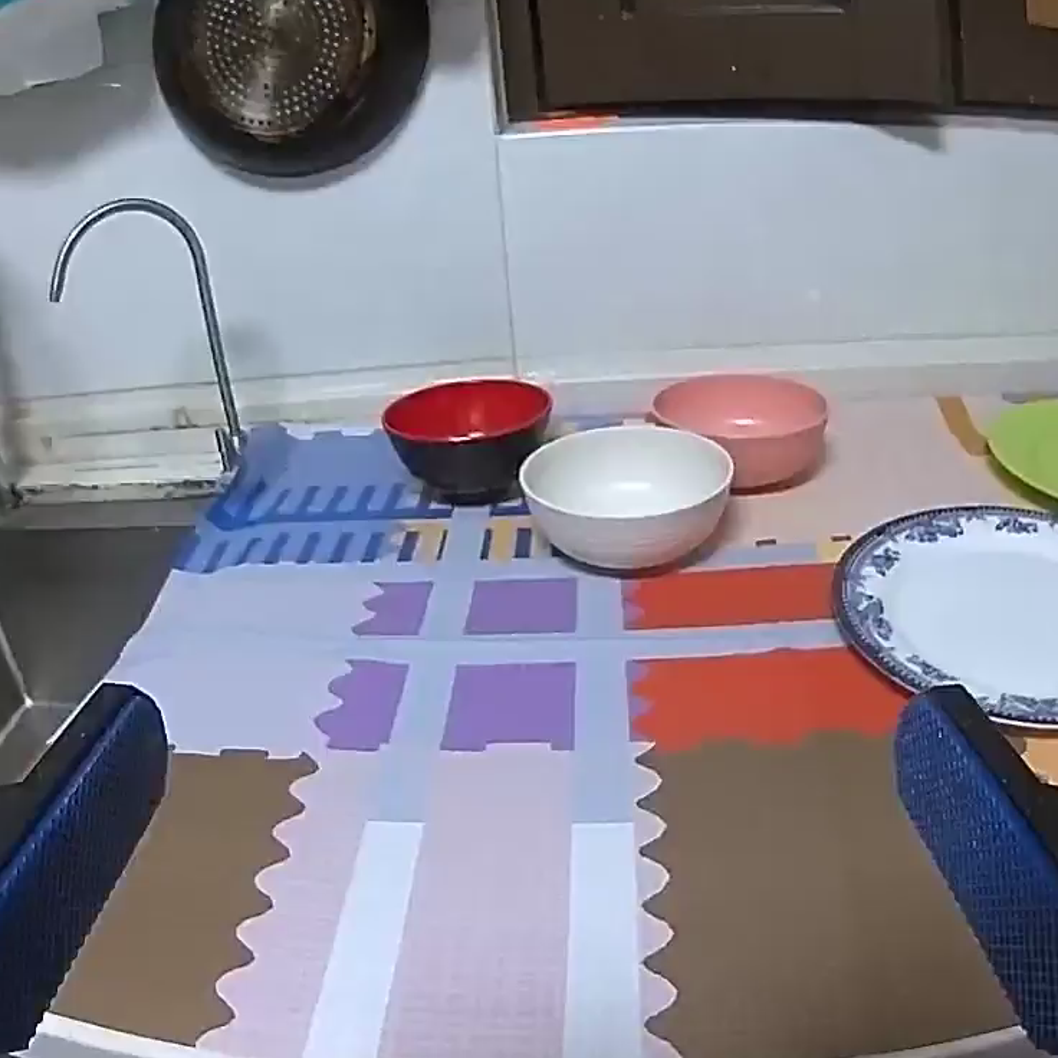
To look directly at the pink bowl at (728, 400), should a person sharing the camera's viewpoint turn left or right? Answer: right
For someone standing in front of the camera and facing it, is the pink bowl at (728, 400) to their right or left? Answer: left
